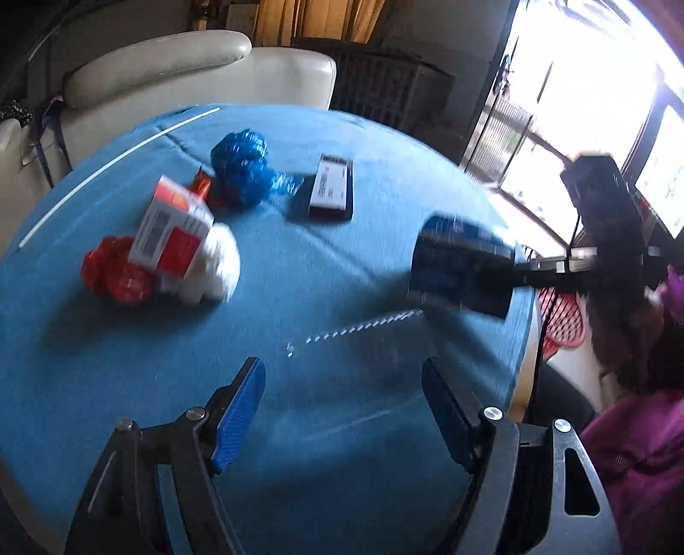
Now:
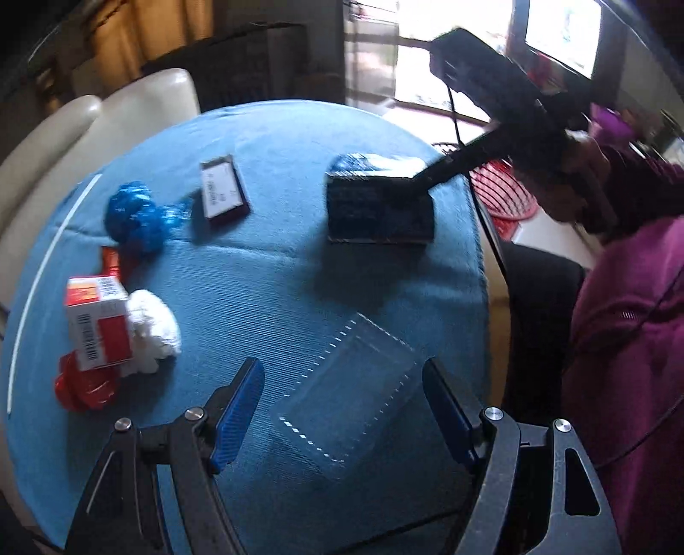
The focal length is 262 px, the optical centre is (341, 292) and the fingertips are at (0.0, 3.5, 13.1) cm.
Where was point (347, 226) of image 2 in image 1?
[430, 278]
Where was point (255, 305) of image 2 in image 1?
[317, 301]
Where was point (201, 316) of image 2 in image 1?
[261, 283]
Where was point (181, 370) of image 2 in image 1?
[218, 318]
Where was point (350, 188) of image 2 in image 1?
[442, 246]
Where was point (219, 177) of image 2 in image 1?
[334, 175]
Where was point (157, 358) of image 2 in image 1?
[204, 294]
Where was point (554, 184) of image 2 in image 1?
[614, 330]
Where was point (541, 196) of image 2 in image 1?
[599, 335]
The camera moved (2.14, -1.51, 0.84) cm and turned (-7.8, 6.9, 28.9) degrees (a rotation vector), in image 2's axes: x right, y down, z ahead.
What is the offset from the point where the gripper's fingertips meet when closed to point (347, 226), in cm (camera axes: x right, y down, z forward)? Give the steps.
In image 1: (430, 278)
Lens distortion: too large to triangulate
Depth ≈ 20.2 cm
Right of the camera ≈ 0.5 cm
Down from the camera ≈ -5.3 cm
Offset = (right, down, depth) - fingertips = (0.5, -5.3, 20.2) - (0.0, 3.5, 13.1) = (0.5, -8.8, 7.1) cm
If I closed now, would that point be between the fingertips? no
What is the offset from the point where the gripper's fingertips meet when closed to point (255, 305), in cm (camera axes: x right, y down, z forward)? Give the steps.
In image 1: (317, 301)
Lens distortion: too large to triangulate
Depth ≈ 18.5 cm
Right of the camera ≈ -6.3 cm
Down from the camera ≈ 1.0 cm
Offset = (right, down, depth) - fingertips = (-6.3, 1.0, 18.5) - (0.0, 3.5, 13.1) = (-6.3, -2.5, 5.4) cm
If I closed now, would that point be between the fingertips? no
